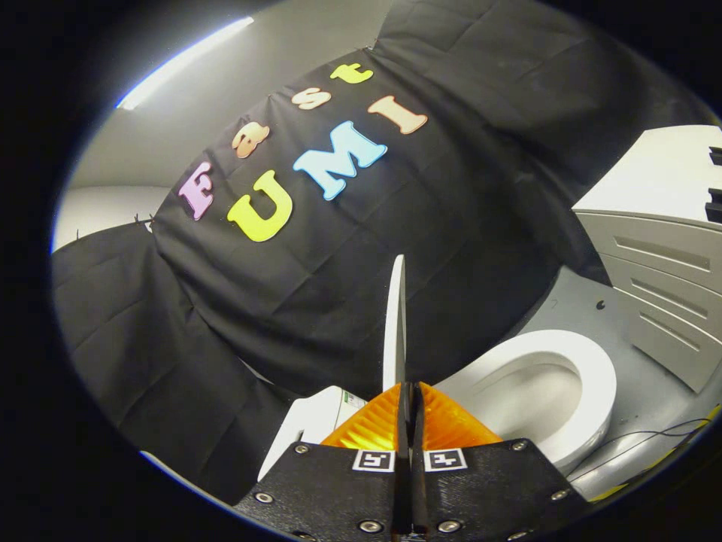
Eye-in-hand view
Of pixel (609, 339) and pixel (272, 256), nearest the camera position is pixel (609, 339).
The straight-line distance between pixel (607, 193) and pixel (272, 256) is 116 centimetres.
Of pixel (240, 214) and pixel (607, 193), the shallower in depth is pixel (607, 193).
Along the camera's viewing axis, pixel (213, 315) is 107 centimetres out.
The real-world distance between pixel (240, 214) and pixel (609, 339) is approximately 165 centimetres.
The camera depth at pixel (586, 126) is 43 centimetres.
